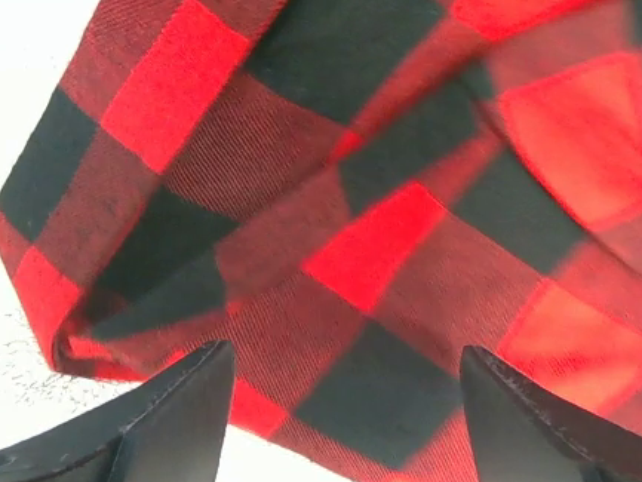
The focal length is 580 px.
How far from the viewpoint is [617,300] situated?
0.554 feet

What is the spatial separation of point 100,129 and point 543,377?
14.0 centimetres

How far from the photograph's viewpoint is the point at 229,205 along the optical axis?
0.510ft

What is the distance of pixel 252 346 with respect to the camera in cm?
16.2

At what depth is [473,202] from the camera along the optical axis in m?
0.163

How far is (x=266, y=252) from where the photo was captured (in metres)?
0.160

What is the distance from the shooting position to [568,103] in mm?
159

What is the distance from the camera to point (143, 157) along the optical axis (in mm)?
147

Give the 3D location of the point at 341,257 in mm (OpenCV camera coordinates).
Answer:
(6, 5, 162)

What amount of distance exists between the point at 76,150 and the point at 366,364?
0.095 meters

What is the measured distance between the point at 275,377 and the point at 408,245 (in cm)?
5.3

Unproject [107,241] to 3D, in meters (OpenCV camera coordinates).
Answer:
(-0.055, 0.000, 0.154)

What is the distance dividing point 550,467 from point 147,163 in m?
0.114

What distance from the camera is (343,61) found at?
0.146m

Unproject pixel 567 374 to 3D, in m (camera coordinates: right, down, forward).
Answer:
(0.074, 0.040, 0.169)

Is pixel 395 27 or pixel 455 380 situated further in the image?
pixel 455 380

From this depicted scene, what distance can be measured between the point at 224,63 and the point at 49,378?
0.139m

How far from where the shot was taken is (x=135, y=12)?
138 millimetres

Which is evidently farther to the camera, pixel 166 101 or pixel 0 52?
pixel 0 52

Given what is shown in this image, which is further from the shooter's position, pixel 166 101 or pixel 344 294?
pixel 344 294

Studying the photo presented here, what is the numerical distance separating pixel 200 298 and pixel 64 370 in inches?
1.86
